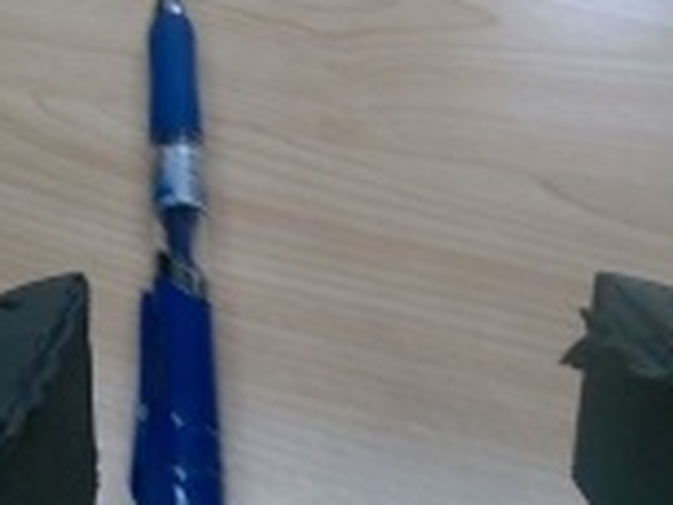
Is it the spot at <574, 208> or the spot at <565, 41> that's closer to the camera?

the spot at <574, 208>

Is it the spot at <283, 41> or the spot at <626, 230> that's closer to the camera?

the spot at <626, 230>

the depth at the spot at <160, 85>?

21.3 cm

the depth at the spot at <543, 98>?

22.5 cm

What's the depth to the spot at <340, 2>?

24.5 cm

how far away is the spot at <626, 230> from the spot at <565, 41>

5.8 cm

